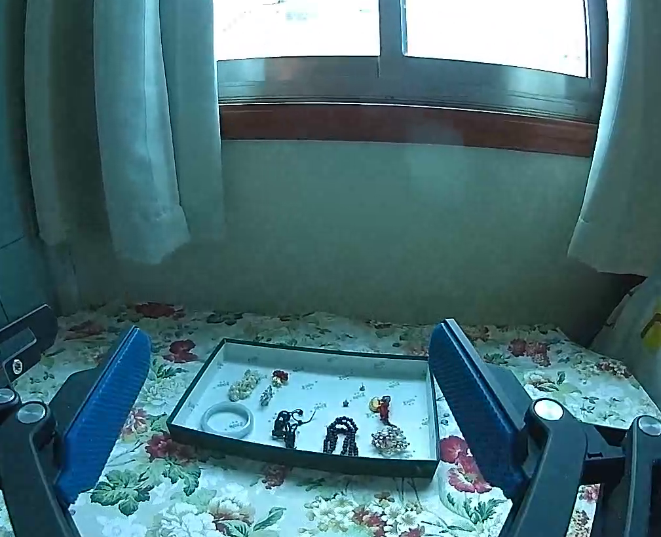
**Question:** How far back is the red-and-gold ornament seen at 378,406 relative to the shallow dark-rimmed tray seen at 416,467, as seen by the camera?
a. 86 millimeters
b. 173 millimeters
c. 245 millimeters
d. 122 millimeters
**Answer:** d. 122 millimeters

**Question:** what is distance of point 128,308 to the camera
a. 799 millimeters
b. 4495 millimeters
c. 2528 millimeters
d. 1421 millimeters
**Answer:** a. 799 millimeters

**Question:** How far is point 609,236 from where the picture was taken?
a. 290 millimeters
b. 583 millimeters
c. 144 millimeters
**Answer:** b. 583 millimeters

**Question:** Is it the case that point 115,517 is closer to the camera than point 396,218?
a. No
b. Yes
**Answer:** b. Yes

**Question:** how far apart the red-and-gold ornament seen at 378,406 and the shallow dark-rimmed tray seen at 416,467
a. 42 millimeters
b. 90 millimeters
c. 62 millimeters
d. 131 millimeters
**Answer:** d. 131 millimeters

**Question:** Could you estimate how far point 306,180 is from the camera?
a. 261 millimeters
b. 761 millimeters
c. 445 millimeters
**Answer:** b. 761 millimeters

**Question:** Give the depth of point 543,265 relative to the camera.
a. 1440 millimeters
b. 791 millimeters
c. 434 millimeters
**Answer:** b. 791 millimeters

